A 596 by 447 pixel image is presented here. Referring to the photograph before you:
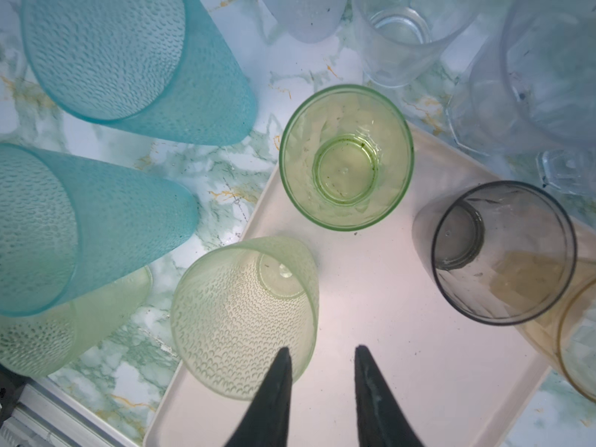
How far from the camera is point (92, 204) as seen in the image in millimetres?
135

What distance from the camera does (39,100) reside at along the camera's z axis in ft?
0.85

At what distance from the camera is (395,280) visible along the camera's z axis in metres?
0.21

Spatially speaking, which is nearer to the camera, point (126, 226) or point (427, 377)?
point (126, 226)

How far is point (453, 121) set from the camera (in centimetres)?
18.8

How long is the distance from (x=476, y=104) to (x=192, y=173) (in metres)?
0.23

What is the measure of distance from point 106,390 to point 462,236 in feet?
1.22

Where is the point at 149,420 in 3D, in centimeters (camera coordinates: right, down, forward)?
(-14.9, 18.6, 27.4)

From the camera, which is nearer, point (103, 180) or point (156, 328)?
point (103, 180)

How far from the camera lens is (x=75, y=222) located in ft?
0.42

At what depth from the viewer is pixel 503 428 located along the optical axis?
199 millimetres

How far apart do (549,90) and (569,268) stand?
0.15 m

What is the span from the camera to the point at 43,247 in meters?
0.13

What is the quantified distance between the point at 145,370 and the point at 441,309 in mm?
288

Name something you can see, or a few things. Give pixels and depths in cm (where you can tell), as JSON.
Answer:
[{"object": "dotted green glass", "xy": [241, 317]}, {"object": "tray", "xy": [369, 291], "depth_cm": 21.7}]

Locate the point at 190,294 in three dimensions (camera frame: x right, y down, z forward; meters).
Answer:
(-0.059, 0.037, 0.146)

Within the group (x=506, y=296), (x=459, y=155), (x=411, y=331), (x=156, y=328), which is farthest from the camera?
(x=156, y=328)

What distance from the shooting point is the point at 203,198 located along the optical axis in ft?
0.79
